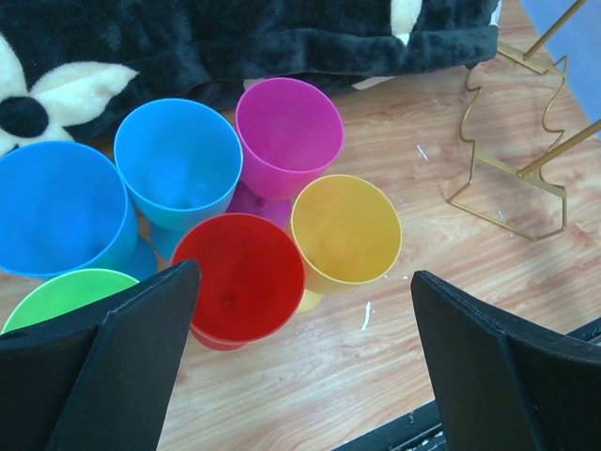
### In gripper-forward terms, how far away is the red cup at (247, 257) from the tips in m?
0.080

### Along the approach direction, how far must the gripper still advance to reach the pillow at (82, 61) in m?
0.179

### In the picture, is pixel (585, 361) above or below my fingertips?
Below.

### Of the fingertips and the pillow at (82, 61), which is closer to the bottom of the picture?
The fingertips.

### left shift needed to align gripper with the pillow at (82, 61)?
Yes.

